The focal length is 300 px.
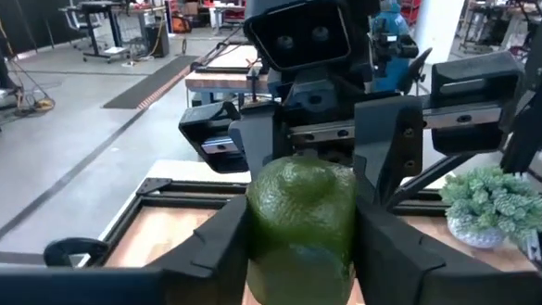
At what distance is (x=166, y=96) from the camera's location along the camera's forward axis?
369.3 centimetres

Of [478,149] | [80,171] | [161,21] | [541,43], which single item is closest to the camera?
[478,149]

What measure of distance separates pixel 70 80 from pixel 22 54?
607 mm

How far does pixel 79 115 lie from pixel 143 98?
2.169 feet

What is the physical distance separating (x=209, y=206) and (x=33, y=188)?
2.072 meters

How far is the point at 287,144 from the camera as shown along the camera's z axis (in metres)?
0.205

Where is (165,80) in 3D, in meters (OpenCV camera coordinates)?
(-1.393, -0.952, 3.992)

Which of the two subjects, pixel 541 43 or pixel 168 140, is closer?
pixel 541 43

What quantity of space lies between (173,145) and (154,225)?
2.122 meters

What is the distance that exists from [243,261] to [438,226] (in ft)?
1.991

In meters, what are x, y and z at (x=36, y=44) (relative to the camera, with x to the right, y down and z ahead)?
(-3.215, -1.486, 4.160)

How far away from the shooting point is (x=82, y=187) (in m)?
2.074

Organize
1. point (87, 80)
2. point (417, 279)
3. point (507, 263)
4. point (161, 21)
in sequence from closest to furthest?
point (417, 279)
point (507, 263)
point (87, 80)
point (161, 21)

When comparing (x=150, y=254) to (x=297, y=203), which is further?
(x=150, y=254)

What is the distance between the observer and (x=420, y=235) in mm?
74

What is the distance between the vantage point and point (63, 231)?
1710 mm

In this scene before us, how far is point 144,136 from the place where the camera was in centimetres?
275.6

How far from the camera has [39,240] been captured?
1648 mm

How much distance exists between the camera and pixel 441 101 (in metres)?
0.181

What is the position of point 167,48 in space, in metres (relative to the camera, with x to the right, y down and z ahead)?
(-1.656, -1.655, 4.833)

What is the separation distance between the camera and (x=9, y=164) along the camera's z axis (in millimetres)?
2342

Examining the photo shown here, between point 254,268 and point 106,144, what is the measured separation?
2889 millimetres

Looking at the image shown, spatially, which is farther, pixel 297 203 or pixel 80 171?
pixel 80 171
